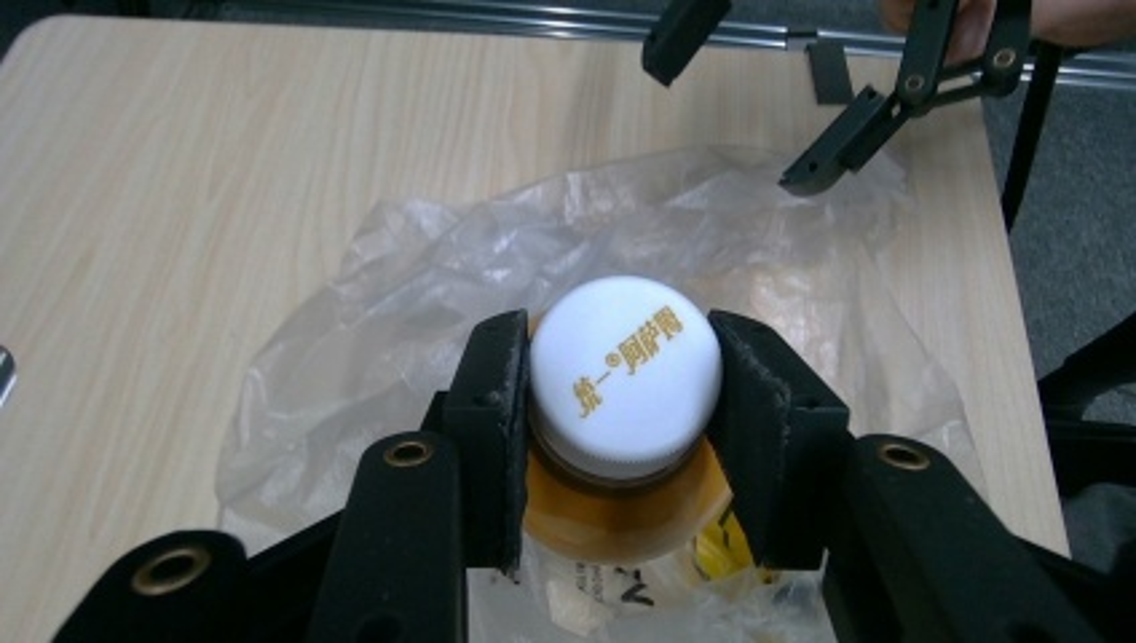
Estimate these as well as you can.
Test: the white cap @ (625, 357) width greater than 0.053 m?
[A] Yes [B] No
B
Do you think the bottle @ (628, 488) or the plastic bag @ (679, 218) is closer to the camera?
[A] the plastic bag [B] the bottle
B
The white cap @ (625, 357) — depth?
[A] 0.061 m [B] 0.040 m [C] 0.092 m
C
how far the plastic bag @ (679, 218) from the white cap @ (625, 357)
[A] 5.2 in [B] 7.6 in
B
